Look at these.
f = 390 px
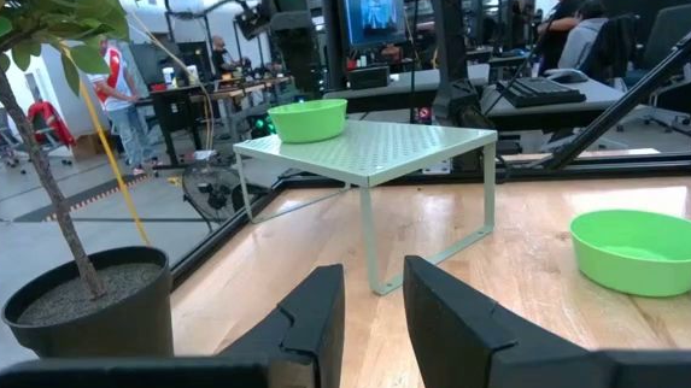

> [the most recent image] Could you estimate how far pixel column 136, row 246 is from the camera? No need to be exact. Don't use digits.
Fifteen inches.
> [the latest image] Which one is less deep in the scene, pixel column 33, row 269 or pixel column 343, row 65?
Pixel column 343, row 65.
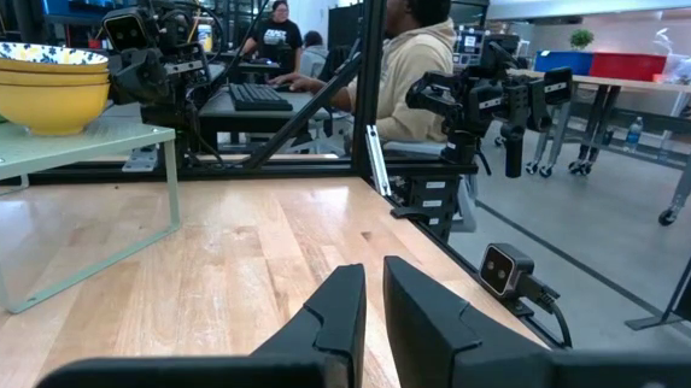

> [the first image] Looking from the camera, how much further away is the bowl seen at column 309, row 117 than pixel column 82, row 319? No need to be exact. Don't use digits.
Ten inches.
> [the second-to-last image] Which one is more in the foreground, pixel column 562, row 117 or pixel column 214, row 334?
Pixel column 214, row 334.
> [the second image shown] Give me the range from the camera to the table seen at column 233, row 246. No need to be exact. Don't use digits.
Nineteen inches.
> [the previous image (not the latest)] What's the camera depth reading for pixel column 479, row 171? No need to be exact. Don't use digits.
Twenty-eight inches.
